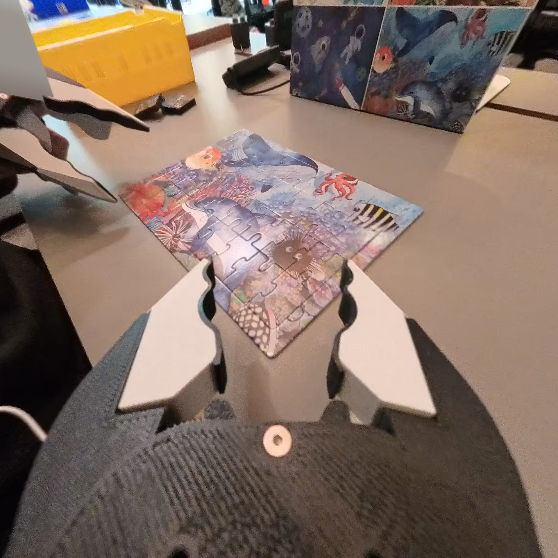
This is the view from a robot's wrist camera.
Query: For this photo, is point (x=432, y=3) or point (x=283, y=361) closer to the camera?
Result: Point (x=283, y=361)
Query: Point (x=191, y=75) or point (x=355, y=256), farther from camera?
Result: Point (x=191, y=75)
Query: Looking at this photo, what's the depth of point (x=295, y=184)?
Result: About 28.4 cm
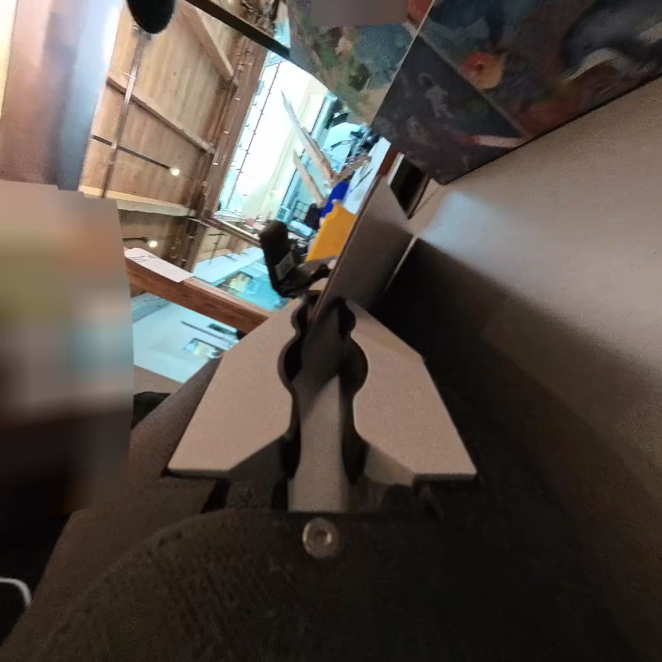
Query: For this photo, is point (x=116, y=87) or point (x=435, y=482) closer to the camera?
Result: Point (x=435, y=482)
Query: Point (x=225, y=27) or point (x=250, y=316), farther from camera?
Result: Point (x=225, y=27)
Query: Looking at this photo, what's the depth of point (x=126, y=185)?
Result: About 425.1 cm
